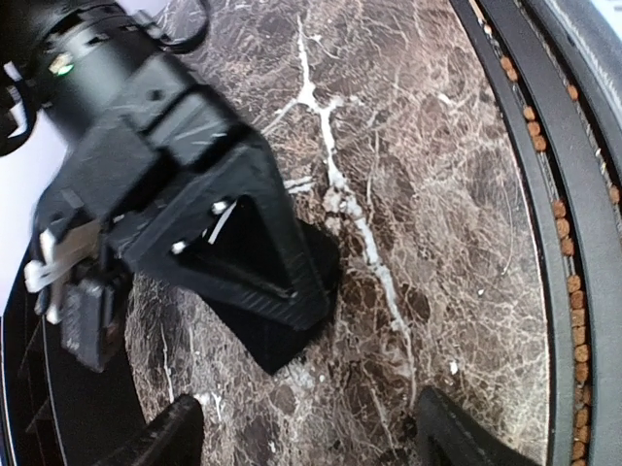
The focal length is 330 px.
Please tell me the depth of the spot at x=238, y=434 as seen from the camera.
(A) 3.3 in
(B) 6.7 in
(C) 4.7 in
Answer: (B)
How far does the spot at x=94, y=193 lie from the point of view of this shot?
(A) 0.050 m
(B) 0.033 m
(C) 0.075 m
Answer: (C)
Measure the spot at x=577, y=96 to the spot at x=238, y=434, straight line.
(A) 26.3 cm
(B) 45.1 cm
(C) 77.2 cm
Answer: (A)
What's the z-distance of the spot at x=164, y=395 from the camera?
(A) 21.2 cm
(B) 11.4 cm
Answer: (A)
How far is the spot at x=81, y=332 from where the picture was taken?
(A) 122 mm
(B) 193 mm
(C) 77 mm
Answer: (A)
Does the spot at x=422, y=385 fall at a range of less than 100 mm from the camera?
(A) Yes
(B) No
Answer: (B)
